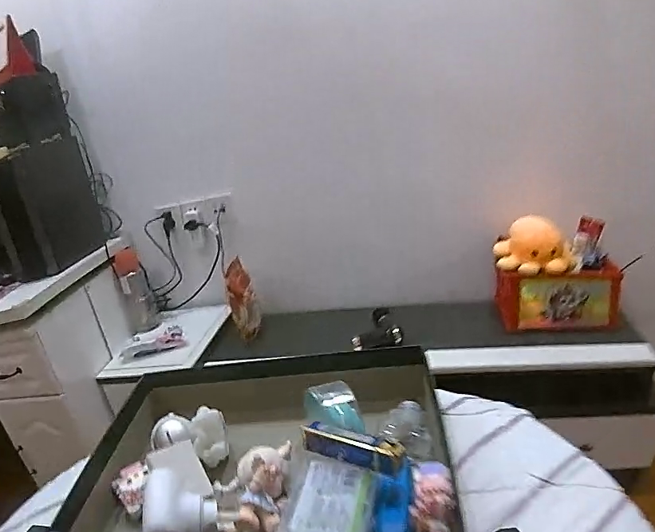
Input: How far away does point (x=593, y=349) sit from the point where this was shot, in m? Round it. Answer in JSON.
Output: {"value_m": 1.08}
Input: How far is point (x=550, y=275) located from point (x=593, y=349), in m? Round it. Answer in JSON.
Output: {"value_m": 0.21}
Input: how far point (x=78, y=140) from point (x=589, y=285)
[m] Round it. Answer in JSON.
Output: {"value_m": 1.53}
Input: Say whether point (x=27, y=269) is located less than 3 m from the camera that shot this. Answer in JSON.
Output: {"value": true}
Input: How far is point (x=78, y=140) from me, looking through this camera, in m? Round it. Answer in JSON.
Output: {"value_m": 1.41}
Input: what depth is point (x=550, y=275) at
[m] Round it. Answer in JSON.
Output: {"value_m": 1.15}
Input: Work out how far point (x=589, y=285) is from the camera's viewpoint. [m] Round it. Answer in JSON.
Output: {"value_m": 1.15}
